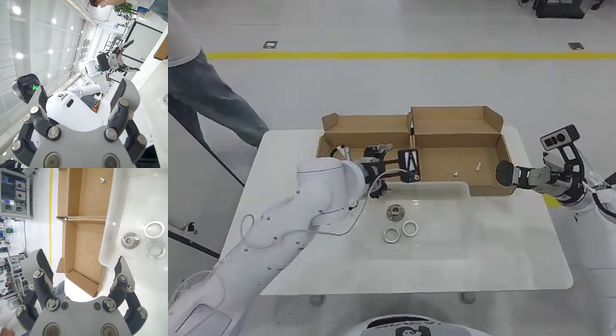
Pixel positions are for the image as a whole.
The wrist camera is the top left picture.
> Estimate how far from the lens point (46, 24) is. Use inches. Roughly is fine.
143 in
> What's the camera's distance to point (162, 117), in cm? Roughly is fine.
30 cm
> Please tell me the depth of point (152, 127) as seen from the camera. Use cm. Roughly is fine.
33 cm
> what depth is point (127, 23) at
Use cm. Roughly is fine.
480 cm
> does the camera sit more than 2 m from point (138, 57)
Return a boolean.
false
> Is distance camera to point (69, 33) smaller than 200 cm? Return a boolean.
false
